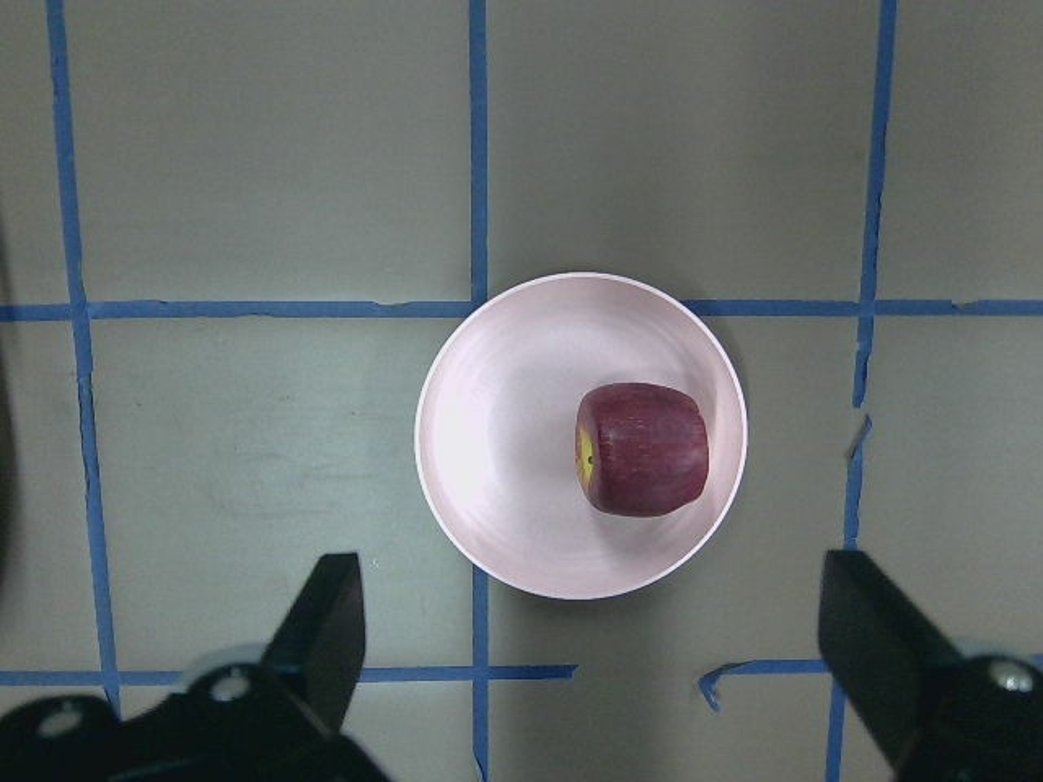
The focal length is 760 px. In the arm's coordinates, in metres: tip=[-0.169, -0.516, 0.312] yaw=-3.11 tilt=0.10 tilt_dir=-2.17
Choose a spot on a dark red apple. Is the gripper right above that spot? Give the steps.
Dark red apple: pixel (642, 448)
Spot straight below the gripper: (537, 387)
Offset right in the image ≈ 0.051 m
Offset up in the image ≈ -0.024 m
Image right, in the arm's axes = (cos(yaw), sin(yaw)) = (cos(-3.11), sin(-3.11)) = (-1.000, -0.032)
Image up, in the arm's axes = (-sin(yaw), cos(yaw)) = (0.032, -1.000)
Move = offset right × image right + offset up × image up = 0.051 × (-1.000, -0.032) + (-0.024) × (0.032, -1.000) = (-0.052, 0.022) m
New position = tip + move = (-0.169, -0.516) + (-0.052, 0.022) = (-0.221, -0.494) m
Distance to move = √((-0.052)² + 0.022²) = 0.056 m
Lined up (within 0.02 m)? 0.056 ≥ 0.02, so no
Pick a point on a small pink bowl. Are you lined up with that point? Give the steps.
Small pink bowl: pixel (509, 382)
Spot straight below the gripper: (537, 387)
Offset right in the image ≈ -0.017 m
Offset up in the image ≈ 0.004 m
Image right, in the arm's axes = (cos(yaw), sin(yaw)) = (cos(-3.11), sin(-3.11)) = (-1.000, -0.032)
Image up, in the arm's axes = (-sin(yaw), cos(yaw)) = (0.032, -1.000)
Move = offset right × image right + offset up × image up = -0.017 × (-1.000, -0.032) + 0.004 × (0.032, -1.000) = (0.017, -0.003) m
New position = tip + move = (-0.169, -0.516) + (0.017, -0.003) = (-0.152, -0.519) m
Distance to move = √(0.017² + (-0.003)²) = 0.017 m
Lined up (within 0.02 m)? 0.017 < 0.02, so yes
